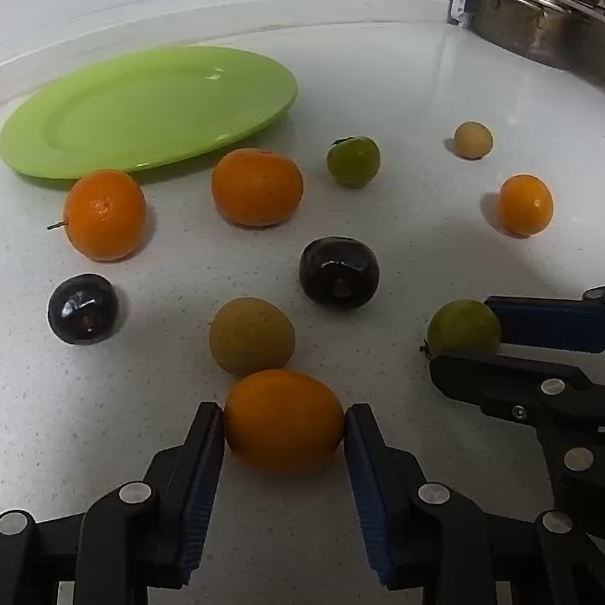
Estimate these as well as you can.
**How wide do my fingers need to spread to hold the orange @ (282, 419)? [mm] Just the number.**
32

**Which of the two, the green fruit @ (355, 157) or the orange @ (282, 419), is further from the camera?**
green fruit

